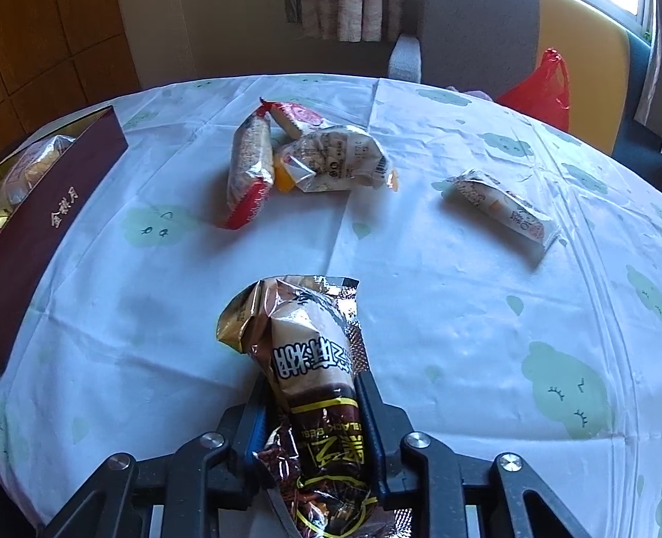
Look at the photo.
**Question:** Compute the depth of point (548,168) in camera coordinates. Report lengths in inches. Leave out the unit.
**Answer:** 9.8

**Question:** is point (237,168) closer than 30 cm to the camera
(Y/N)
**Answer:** Y.

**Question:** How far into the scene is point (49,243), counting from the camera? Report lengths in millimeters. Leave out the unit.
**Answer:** 164

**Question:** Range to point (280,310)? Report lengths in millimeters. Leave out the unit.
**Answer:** 98

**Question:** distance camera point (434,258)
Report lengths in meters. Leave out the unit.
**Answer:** 0.172

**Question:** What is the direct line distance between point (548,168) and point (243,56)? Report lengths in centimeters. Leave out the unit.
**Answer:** 138.0

